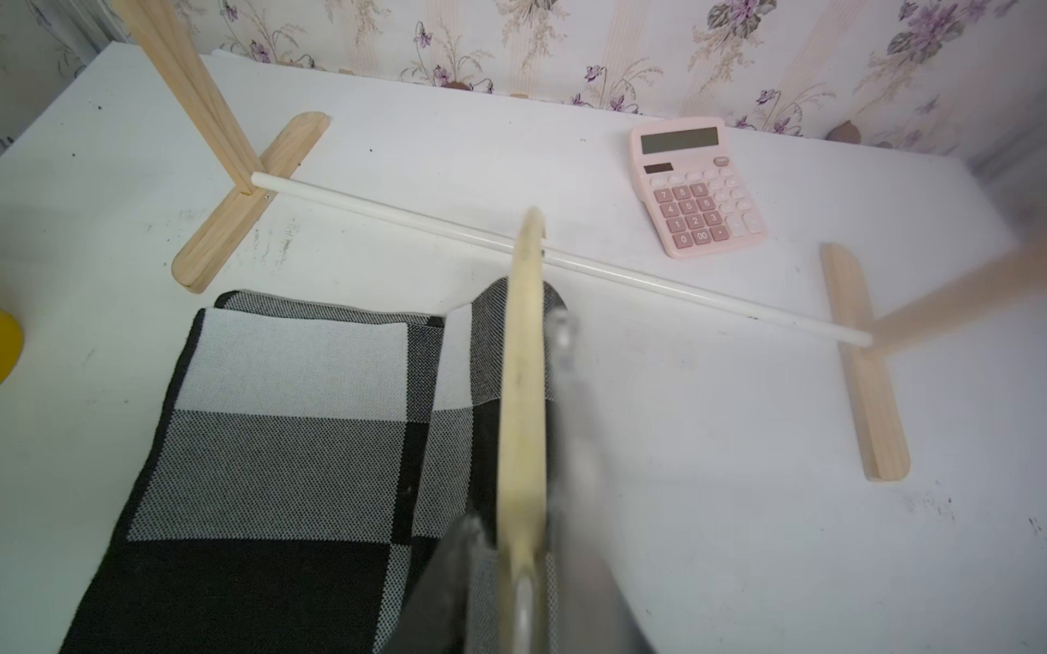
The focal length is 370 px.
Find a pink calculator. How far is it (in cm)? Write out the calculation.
Position in the image: (689, 185)
Opposite edges: (665, 120), (718, 252)
Size in the image = √((718 - 665)² + (252 - 120)²) = 142 px
Actual size ≈ 15.1 cm
Depth = focal length · actual size / size in the image = 370 · 15.1 / 142 = 39.3 cm
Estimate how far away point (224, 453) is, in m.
0.255
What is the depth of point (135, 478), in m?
0.252
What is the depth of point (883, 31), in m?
0.424
